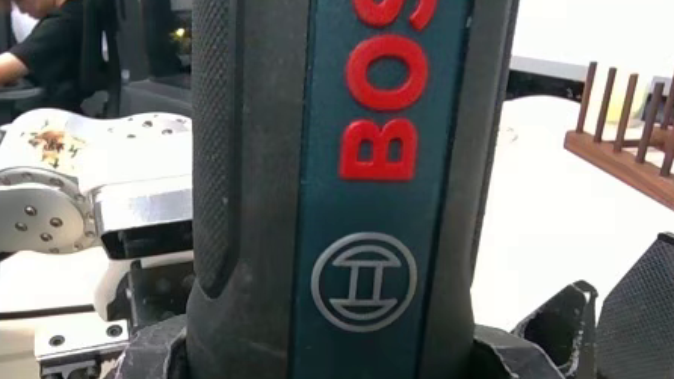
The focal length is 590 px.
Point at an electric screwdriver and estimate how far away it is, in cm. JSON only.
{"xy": [352, 29], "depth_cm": 5.8}
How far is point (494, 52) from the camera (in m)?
0.061
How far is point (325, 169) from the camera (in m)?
0.061
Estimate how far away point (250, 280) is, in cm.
6.4
